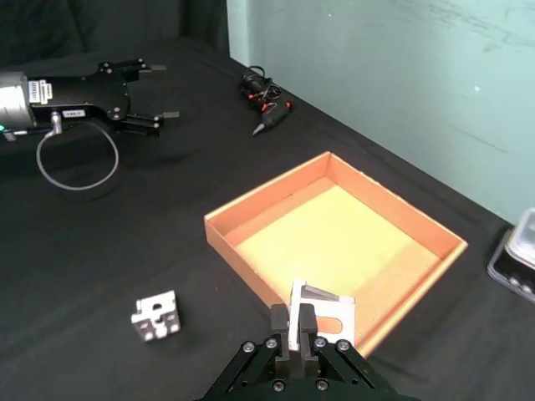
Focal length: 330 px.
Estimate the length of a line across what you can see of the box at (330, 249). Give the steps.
Physical size ≈ 20.4 cm
Endpoints: (246, 193), (414, 305)
Size in pixels = sqrt((414 - 246)^2 + (305 - 193)^2) = 202 px
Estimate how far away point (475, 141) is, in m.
0.679
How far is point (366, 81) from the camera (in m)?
0.821
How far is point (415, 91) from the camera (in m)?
0.733
